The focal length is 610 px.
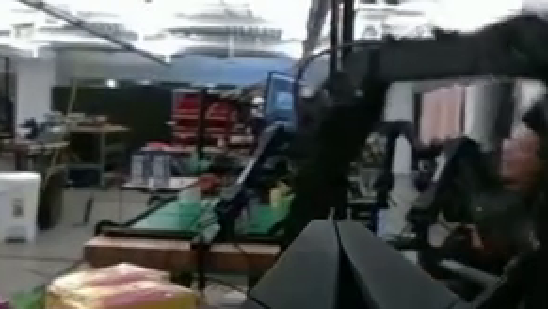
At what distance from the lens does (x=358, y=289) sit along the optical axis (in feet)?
0.27

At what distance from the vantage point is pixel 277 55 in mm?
5400

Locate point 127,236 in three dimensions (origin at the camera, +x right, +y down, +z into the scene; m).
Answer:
(-0.463, 0.258, 1.940)

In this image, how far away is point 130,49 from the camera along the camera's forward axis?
5287mm

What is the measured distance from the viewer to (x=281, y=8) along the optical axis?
5.31m

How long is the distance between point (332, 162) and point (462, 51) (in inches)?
8.31

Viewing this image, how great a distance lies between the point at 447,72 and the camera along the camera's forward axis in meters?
0.57

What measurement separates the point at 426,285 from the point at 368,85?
0.60m

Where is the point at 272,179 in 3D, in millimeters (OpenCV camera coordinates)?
(-5, 80, 1959)

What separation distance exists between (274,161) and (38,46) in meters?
3.97

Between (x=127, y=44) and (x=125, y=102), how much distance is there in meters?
0.50

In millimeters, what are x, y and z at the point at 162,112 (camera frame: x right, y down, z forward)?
(-969, -373, 5364)

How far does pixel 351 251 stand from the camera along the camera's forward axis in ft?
0.30

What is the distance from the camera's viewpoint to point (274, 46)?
5.39m

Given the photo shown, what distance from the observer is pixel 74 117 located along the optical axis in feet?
17.28

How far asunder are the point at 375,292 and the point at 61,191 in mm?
5556

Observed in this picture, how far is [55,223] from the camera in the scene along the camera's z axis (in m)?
5.33
